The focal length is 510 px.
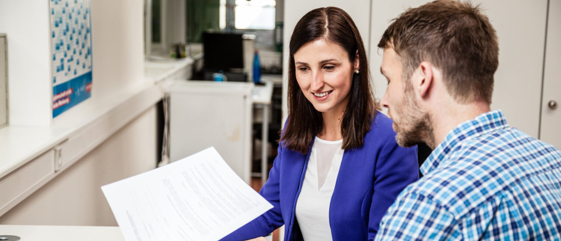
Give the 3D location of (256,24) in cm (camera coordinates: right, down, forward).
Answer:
(-30, -120, 639)

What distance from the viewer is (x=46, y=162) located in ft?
5.51

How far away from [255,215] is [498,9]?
5.36 ft

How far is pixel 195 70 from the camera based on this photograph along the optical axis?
17.6ft

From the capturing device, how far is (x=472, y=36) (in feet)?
2.60

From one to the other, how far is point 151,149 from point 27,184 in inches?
78.1

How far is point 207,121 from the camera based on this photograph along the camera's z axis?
3455 millimetres

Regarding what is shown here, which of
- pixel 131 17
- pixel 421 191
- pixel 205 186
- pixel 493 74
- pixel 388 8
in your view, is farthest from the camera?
pixel 131 17

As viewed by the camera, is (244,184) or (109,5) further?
(109,5)

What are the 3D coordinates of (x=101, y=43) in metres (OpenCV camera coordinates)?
(-0.85, -0.37, 2.43)

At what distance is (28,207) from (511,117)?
197 centimetres

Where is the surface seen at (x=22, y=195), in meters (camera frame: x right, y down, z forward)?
(-0.77, 0.22, 1.51)

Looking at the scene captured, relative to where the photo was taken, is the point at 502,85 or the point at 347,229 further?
the point at 502,85

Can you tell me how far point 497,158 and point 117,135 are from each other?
2283 millimetres

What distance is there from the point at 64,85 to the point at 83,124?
188 mm

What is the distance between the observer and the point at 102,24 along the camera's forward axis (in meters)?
2.44

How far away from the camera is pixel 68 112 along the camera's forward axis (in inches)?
80.1

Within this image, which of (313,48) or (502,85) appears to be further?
(502,85)

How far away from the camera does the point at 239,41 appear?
5148mm

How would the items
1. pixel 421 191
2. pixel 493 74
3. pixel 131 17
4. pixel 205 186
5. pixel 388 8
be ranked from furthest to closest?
pixel 131 17 → pixel 388 8 → pixel 205 186 → pixel 493 74 → pixel 421 191

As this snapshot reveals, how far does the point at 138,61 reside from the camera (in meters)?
3.19

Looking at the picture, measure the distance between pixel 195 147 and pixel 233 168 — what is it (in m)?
0.30

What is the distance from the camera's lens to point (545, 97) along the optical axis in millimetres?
2244
